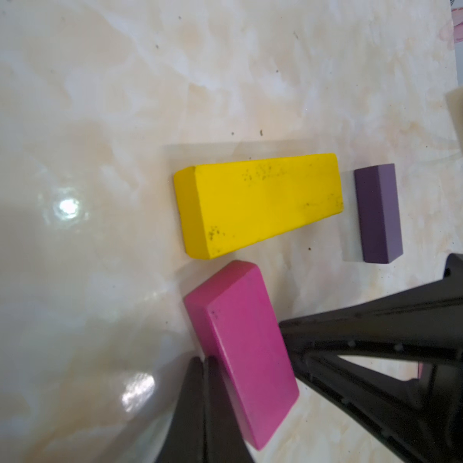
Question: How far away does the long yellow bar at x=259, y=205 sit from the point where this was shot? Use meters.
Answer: Approximately 0.100 meters.

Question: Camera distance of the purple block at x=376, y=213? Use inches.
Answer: About 6.6 inches from the camera.

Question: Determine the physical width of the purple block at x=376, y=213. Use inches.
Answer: Roughly 1.1 inches.

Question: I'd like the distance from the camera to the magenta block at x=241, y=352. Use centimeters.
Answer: Somewhere near 9.1 centimeters.

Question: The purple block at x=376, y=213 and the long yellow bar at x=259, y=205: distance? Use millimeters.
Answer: I get 113 millimeters.

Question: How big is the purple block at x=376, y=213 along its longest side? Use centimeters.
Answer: Approximately 6.0 centimeters.

